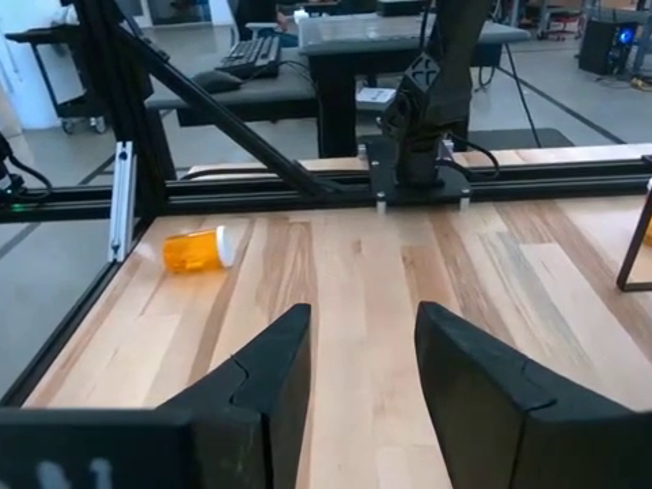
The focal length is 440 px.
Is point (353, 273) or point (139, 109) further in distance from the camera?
point (139, 109)

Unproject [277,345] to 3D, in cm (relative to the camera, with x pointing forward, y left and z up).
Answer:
(7.9, 0.9, -1.8)

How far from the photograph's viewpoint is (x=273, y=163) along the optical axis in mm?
565

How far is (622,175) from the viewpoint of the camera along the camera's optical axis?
59.1 centimetres

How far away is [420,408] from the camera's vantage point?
12.64 inches

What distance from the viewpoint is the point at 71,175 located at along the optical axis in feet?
9.447

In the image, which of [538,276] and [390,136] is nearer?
[538,276]

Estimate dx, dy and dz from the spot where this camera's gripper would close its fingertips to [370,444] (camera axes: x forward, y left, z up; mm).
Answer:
(189, -20, -118)

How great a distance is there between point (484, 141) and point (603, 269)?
108.14 inches

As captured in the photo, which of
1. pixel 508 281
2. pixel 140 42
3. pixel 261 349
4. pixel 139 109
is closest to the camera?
pixel 261 349

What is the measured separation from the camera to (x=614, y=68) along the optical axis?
4073mm

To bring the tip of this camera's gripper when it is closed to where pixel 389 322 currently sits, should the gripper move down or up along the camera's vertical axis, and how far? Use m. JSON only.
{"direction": "down", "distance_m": 0.052}

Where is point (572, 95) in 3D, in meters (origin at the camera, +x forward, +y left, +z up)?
(3.691, -2.073, 1.251)

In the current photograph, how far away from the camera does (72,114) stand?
3512mm

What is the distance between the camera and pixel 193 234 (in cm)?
47.8

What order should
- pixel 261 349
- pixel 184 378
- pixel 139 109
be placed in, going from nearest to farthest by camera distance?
pixel 261 349, pixel 184 378, pixel 139 109

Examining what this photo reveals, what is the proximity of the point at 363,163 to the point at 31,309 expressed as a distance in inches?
67.58

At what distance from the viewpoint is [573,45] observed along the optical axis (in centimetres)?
511.8

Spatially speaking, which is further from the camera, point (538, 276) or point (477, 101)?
point (477, 101)

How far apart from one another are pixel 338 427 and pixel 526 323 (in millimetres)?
194

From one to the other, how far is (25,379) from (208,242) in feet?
0.668

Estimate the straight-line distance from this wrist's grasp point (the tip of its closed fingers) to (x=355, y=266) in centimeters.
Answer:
36.9

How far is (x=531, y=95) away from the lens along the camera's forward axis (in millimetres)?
3778

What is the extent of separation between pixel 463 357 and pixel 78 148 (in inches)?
151.98

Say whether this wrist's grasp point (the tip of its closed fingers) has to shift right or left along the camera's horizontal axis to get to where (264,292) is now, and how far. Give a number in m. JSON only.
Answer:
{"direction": "left", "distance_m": 0.073}

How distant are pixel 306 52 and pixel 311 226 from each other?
0.481 metres

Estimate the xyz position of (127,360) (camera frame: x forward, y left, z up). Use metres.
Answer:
(0.376, 0.172, -0.101)
